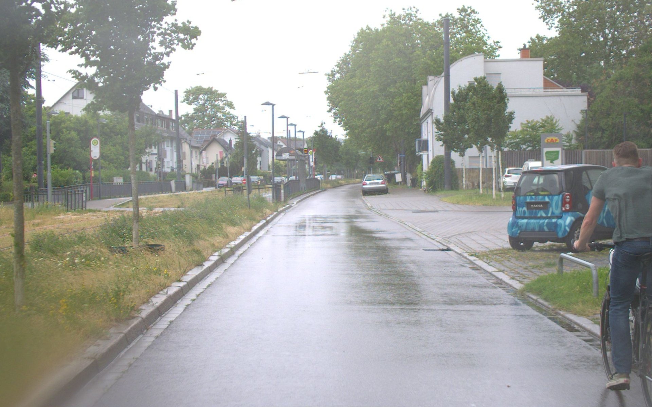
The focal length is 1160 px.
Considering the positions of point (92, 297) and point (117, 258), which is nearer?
point (92, 297)

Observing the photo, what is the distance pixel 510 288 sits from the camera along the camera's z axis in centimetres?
1528

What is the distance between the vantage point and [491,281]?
1639 cm

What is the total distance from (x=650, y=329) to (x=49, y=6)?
6.49m

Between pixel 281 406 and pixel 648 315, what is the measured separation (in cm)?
239

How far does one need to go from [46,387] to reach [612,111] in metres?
71.5

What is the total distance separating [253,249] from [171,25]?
19.1 feet

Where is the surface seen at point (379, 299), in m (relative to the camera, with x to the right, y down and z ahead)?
(0.66, 1.18, 13.82)

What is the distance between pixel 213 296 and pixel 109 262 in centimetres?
204

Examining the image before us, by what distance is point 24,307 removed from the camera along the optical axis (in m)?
11.0

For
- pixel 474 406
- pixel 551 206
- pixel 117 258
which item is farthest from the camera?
pixel 551 206

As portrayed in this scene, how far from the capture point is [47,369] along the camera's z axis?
7.83 m

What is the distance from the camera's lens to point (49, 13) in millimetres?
10971

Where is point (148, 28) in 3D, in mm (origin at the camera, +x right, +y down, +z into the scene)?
(-2628, -2541, 17431)

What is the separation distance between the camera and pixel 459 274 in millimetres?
17740

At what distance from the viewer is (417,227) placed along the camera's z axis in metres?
31.1

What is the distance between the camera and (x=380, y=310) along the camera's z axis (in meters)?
12.8

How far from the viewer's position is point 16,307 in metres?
10.7

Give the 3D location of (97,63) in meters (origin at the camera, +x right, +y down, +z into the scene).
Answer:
(-3.35, -2.00, 17.28)

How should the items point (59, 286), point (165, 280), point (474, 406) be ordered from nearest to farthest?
point (474, 406) → point (59, 286) → point (165, 280)

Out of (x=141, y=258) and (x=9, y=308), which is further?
(x=141, y=258)

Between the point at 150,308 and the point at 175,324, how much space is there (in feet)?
1.55

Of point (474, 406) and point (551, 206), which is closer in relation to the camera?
point (474, 406)
